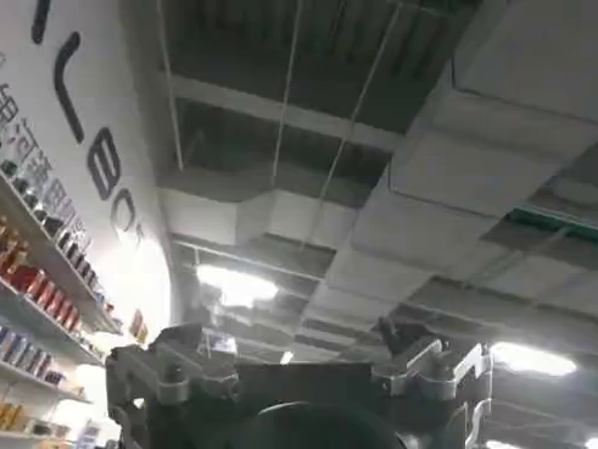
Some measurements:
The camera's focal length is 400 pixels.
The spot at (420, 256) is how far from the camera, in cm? approximately 408.2 cm
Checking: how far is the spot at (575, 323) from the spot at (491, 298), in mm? approximately 1181 mm
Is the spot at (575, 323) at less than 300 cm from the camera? no
